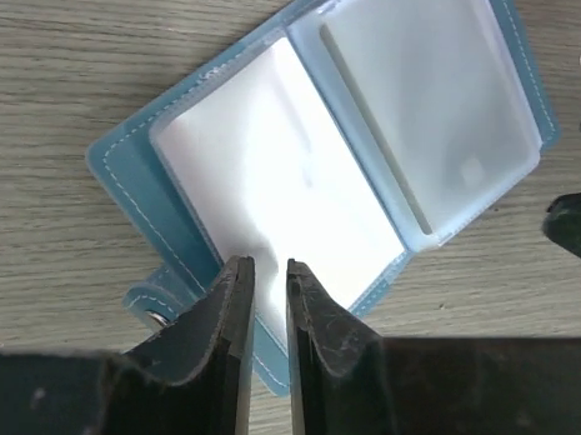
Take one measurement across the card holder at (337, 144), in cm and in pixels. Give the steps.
Actual size ≈ 17.8 cm
Edges: (131, 309), (522, 33)
Apparent size = √((522 − 131)² + (309 − 33)²) = 479 px
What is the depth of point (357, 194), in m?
0.170
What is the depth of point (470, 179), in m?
0.183
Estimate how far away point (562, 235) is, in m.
0.132
